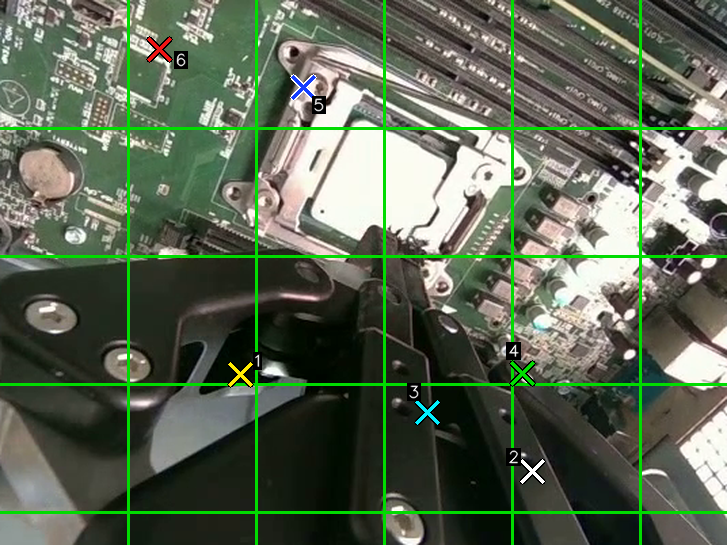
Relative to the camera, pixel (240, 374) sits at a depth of 10.4 cm.
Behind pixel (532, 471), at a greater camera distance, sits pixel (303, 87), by 10.1 cm.
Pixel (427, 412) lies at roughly 8.5 cm from the camera.
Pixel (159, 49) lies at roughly 18.3 cm from the camera.
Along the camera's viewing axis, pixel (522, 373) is 11.9 cm out.
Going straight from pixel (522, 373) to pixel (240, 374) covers 6.1 cm.
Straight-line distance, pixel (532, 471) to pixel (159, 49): 17.6 cm.
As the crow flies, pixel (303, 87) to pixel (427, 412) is 13.5 cm.
